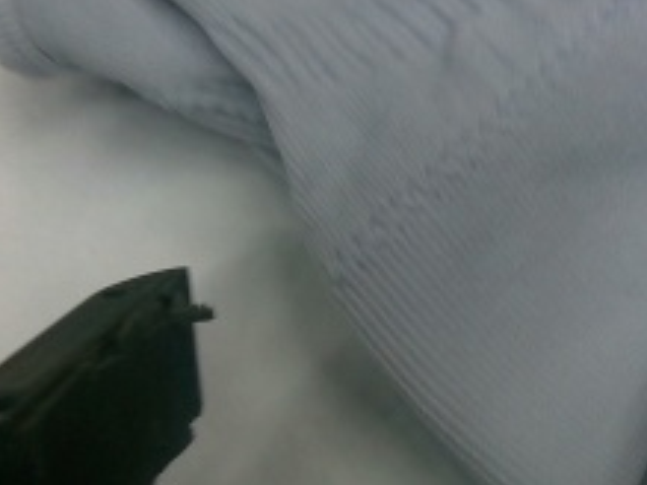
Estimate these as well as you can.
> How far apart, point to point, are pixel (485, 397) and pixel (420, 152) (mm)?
40 mm.
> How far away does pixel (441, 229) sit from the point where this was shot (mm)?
101 mm.
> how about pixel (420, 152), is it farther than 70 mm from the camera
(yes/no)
Yes.
